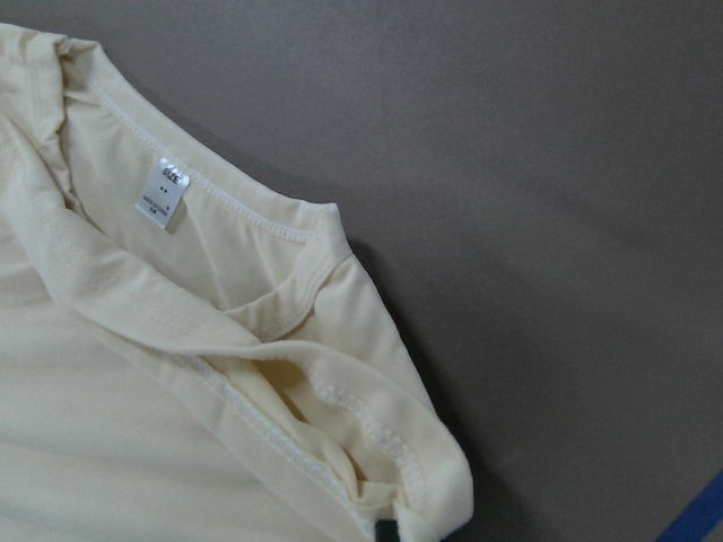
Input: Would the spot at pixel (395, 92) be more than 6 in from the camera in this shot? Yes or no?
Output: yes
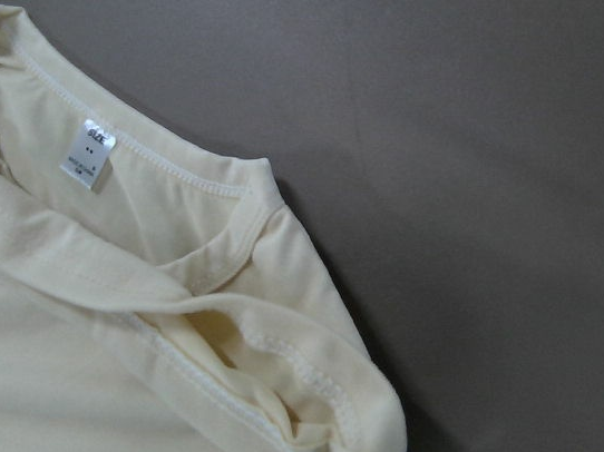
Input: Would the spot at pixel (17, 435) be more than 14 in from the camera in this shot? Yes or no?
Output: no
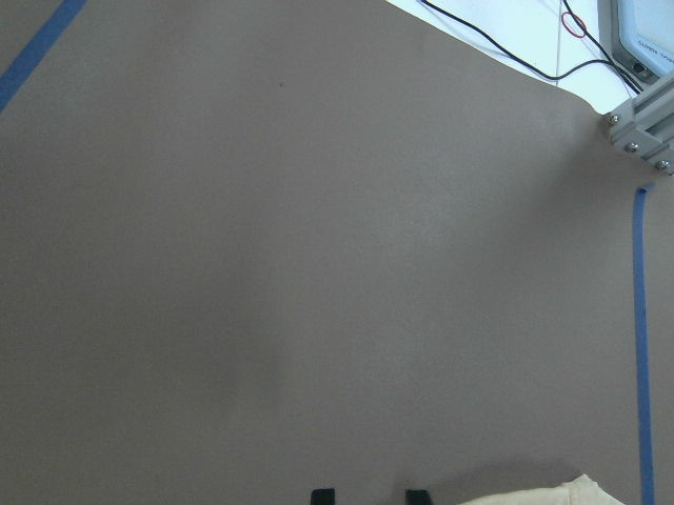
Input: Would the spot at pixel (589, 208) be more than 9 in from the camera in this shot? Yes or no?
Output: yes
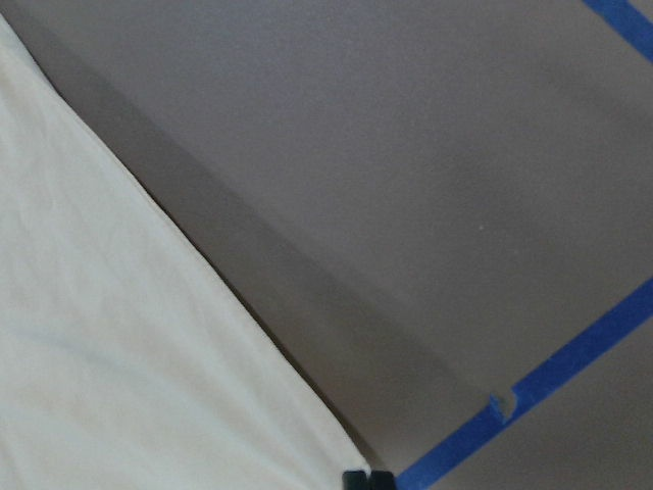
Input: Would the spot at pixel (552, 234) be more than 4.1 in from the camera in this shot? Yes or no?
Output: yes
